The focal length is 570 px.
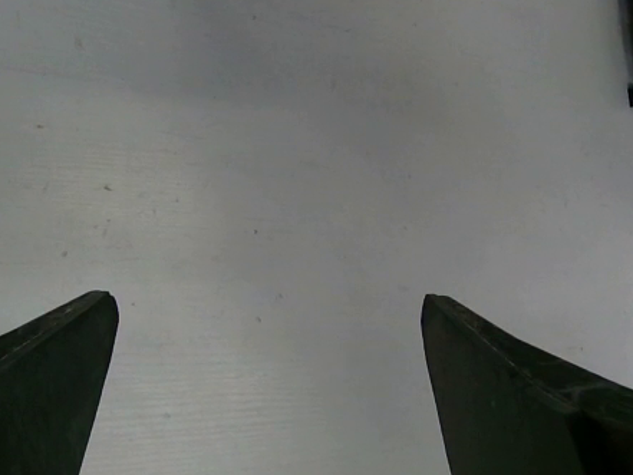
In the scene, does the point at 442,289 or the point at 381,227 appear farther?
the point at 442,289

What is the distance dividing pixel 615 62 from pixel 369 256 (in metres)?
0.351

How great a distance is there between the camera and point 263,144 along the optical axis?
36.3cm

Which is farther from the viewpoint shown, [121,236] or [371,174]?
[371,174]

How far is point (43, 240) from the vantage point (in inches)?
11.57

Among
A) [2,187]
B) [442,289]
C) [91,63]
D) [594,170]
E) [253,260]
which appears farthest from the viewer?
[594,170]

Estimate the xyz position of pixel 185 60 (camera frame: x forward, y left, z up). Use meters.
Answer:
(0.338, 0.079, 0.107)

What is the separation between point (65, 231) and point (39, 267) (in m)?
0.023

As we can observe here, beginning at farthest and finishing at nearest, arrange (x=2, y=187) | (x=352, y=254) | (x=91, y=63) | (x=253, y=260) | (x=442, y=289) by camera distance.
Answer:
1. (x=442, y=289)
2. (x=352, y=254)
3. (x=253, y=260)
4. (x=91, y=63)
5. (x=2, y=187)

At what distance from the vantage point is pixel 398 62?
422 mm

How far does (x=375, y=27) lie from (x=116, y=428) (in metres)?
0.319

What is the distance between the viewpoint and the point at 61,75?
0.987 ft

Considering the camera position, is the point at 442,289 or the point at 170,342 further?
the point at 442,289

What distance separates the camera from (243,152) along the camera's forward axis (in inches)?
13.99

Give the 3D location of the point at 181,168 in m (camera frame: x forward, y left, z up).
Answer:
(0.335, 0.081, 0.041)

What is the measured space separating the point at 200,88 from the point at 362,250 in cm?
15.5

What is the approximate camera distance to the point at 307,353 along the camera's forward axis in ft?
1.230

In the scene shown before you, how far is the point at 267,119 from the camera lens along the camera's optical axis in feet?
1.198

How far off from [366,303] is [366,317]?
10 millimetres

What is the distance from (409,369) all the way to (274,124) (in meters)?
0.203

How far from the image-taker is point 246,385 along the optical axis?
352mm

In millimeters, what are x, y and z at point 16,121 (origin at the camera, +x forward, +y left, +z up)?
(289, 159, 62)

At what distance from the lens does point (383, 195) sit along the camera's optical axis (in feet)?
1.350
